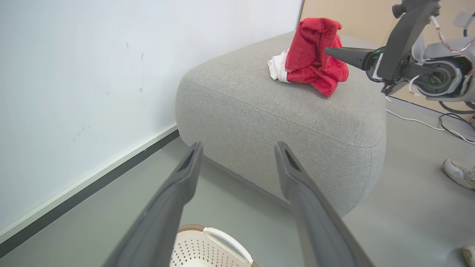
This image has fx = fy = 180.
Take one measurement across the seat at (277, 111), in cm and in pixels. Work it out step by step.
Physical size ≈ 51.9 cm
Edge pixels: (201, 64), (379, 176)
Apparent size = √((379 − 201)² + (176 − 64)²) = 210 px
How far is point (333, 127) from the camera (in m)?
0.361
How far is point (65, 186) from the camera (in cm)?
46.1
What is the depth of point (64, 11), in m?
0.325
